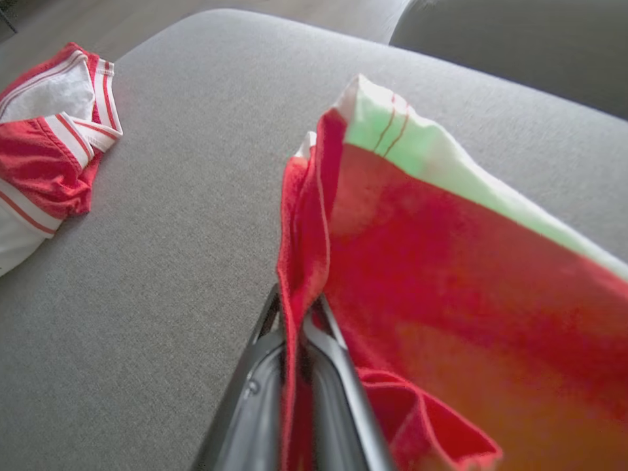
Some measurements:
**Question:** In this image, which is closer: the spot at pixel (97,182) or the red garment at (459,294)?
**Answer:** The red garment at (459,294) is closer to the camera.

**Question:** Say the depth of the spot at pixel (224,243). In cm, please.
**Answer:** Around 20.7 cm.

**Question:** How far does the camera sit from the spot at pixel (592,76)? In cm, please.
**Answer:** Estimated at 32.7 cm.

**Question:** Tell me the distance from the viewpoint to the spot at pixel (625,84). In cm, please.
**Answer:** It's 31.5 cm away.

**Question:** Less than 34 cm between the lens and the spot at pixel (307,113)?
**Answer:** Yes.

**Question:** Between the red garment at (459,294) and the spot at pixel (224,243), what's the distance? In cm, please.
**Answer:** The distance is about 13.8 cm.

